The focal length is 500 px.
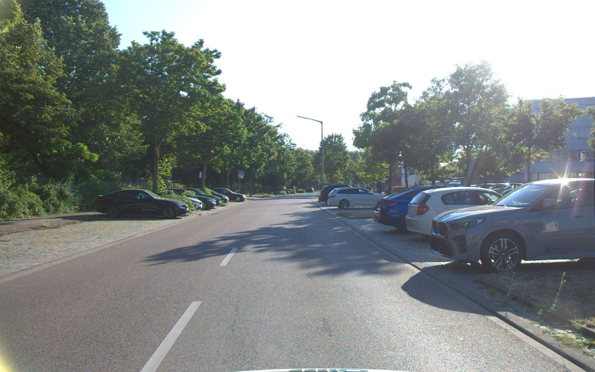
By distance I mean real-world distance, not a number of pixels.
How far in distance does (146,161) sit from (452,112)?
3518 centimetres

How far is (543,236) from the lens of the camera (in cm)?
863

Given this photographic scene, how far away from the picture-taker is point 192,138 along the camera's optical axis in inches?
1805

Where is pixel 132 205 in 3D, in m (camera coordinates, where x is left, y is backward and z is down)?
(8.90, -26.21, 1.15)

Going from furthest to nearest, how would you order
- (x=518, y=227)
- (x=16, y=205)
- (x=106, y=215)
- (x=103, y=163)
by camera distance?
(x=103, y=163) → (x=106, y=215) → (x=16, y=205) → (x=518, y=227)

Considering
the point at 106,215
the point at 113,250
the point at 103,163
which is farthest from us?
the point at 103,163

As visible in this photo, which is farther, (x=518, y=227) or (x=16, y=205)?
(x=16, y=205)

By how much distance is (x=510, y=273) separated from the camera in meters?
8.20

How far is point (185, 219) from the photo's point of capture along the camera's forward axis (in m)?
27.1

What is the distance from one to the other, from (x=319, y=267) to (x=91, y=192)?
25795 mm

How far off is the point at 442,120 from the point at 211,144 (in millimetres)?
21052

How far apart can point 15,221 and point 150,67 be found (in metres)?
9.66

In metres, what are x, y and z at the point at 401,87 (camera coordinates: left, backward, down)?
(-5.22, -26.37, -4.78)

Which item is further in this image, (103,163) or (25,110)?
(103,163)

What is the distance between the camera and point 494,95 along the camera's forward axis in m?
28.6

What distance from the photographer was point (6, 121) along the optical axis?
29965mm

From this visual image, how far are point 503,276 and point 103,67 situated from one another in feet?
103

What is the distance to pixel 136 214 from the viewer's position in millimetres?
26259

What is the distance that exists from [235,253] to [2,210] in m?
15.7

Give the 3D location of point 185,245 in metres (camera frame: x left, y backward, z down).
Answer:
(3.20, -13.75, 1.63)

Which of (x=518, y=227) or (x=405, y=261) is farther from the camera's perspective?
(x=405, y=261)

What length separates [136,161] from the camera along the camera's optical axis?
4502cm

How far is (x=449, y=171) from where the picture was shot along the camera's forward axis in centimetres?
5163
